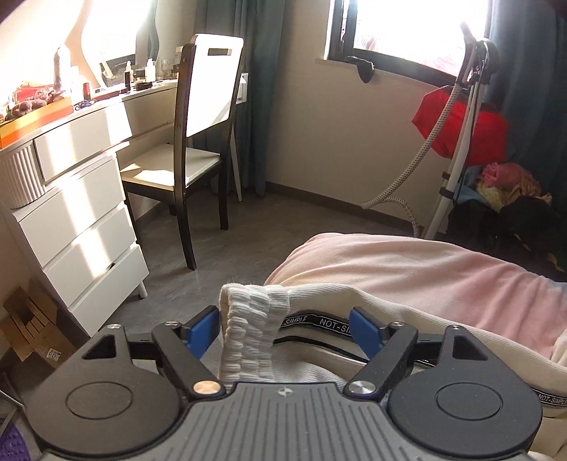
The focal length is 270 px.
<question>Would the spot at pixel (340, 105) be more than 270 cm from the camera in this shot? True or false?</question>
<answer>false</answer>
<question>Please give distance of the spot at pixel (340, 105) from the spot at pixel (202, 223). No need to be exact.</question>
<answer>It's about 97 cm.</answer>
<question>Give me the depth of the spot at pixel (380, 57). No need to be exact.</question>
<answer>Roughly 103 cm.</answer>
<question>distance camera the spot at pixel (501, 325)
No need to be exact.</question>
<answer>21 cm.</answer>
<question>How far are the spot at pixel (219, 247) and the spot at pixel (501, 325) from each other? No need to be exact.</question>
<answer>They're about 121 cm apart.</answer>
